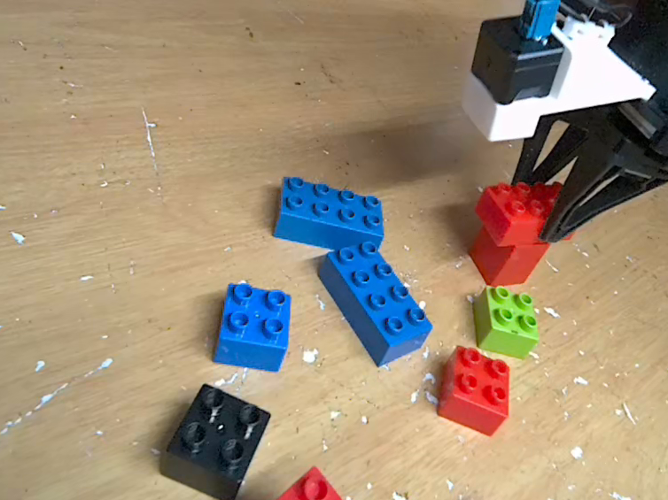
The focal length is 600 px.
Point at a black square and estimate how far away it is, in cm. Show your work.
Location: (213, 442)
Edges: (179, 426), (252, 458)
Size in the image = √((252 − 179)² + (458 − 426)²) = 80 px
True size ≈ 3.1 cm
Distance from the camera = focal length × true size / size in the image = 600 × 3.1 / 80 = 23.2 cm
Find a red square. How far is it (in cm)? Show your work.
Location: (479, 376)
Edges: (446, 379), (508, 402)
Size in the image = √((508 − 446)² + (402 − 379)²) = 66 px
True size ≈ 3.2 cm
Distance from the camera = focal length × true size / size in the image = 600 × 3.2 / 66 = 29.1 cm
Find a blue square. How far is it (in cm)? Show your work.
Location: (255, 310)
Edges: (222, 321), (288, 333)
Size in the image = √((288 − 222)² + (333 − 321)²) = 67 px
True size ≈ 3.0 cm
Distance from the camera = focal length × true size / size in the image = 600 × 3.0 / 67 = 26.9 cm
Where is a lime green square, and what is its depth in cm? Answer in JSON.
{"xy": [503, 310], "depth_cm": 34.4}
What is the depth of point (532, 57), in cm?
25.4
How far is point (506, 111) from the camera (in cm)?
27.0
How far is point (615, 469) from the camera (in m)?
0.326
